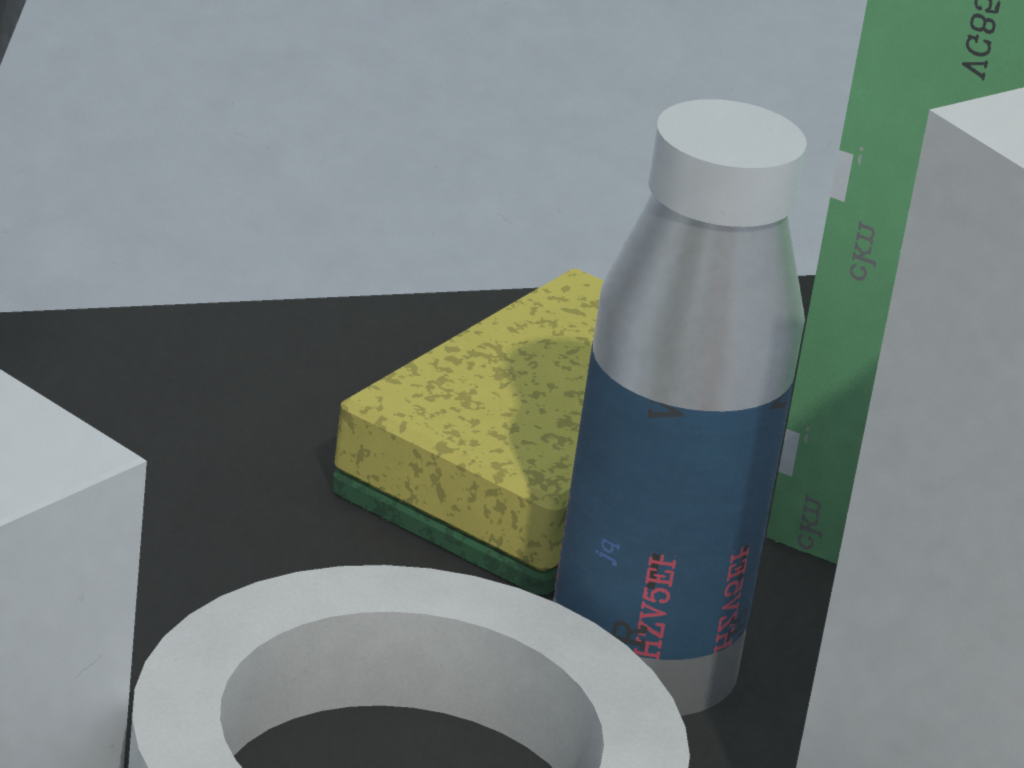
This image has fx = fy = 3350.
Q: Compare the bottle at pixel <689, 399> with the point at <159, 416>: which one is closer to the camera?
A: the bottle at pixel <689, 399>
Q: Which has the lower depth value, the point at <336, 239> or the point at <860, 487>?
A: the point at <860, 487>
Q: which one is more distant the point at <864, 366> or the point at <99, 687>
A: the point at <864, 366>
Q: Checking: how far is the point at <10, 136> from my camera right now?
A: 237.0 centimeters
